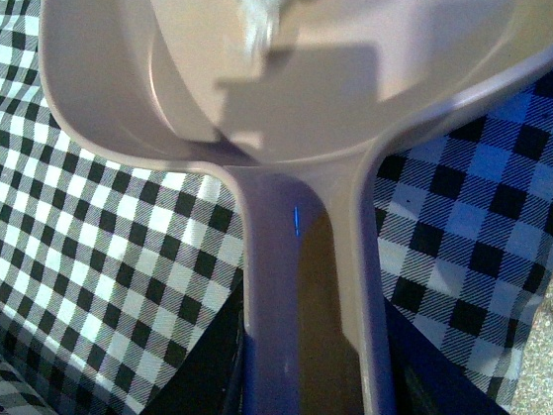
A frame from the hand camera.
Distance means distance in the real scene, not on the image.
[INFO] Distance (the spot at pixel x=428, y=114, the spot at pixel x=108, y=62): 16 centimetres.
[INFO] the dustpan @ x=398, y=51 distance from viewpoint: 15 centimetres.
